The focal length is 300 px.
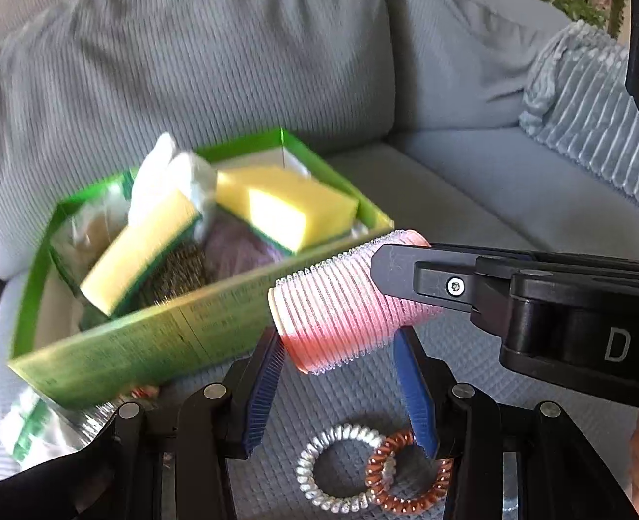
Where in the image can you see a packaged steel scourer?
(43, 426)

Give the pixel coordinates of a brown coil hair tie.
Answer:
[409,475]

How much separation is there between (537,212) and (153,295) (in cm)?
43.9

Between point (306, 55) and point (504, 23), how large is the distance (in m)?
0.422

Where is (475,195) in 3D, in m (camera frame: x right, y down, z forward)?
(0.211, -0.088, 0.363)

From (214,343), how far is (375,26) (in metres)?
0.392

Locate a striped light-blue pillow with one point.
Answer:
(589, 111)

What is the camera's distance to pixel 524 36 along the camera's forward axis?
0.379 metres

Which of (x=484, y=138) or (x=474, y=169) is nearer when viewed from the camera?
(x=474, y=169)

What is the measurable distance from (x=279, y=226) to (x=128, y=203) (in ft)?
0.576

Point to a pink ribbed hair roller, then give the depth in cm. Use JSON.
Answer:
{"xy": [343, 308], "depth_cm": 11.1}

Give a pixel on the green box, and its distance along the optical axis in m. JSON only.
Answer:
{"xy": [147, 348], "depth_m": 0.149}

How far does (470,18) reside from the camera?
1.041ft

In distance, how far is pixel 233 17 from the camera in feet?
0.752

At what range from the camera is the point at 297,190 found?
0.686ft

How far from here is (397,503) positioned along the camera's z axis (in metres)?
0.116

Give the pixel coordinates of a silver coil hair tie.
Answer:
(338,471)

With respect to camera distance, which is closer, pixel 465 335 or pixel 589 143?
pixel 465 335

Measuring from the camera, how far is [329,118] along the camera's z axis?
0.335 metres

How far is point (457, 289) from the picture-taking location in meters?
0.076

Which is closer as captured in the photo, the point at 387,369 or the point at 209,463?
the point at 209,463

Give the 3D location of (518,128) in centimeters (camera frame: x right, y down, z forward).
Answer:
(41.8, -28.0, 49.3)

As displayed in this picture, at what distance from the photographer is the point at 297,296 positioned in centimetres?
11.4
